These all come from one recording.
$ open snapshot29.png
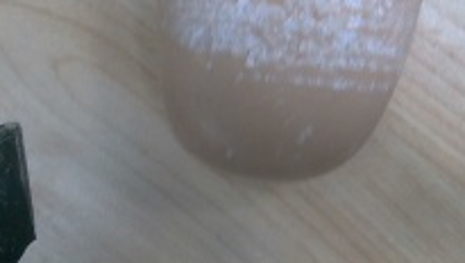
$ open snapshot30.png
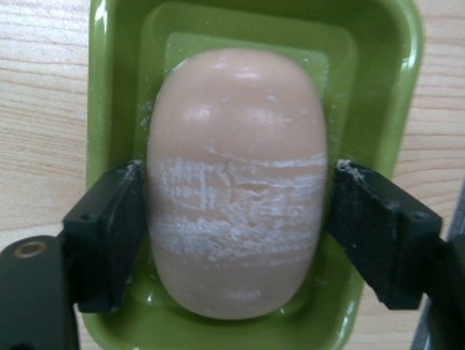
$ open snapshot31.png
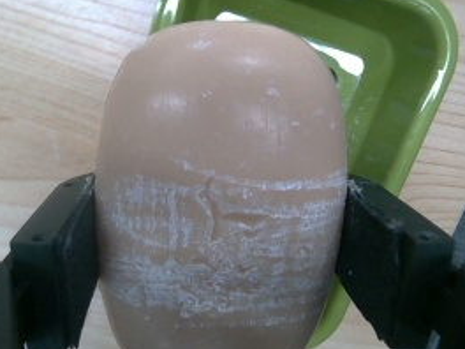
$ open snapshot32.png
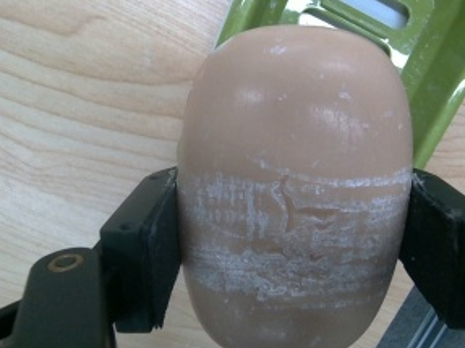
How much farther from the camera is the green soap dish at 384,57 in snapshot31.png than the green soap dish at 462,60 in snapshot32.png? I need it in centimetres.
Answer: 2.0 centimeters
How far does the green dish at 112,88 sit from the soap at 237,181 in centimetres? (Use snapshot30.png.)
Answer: Around 5.0 centimeters
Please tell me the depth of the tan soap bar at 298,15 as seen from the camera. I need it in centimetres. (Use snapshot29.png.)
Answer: Around 10.0 centimeters
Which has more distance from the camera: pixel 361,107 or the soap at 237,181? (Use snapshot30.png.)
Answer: Pixel 361,107
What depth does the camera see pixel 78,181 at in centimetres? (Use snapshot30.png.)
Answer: Around 12.6 centimeters
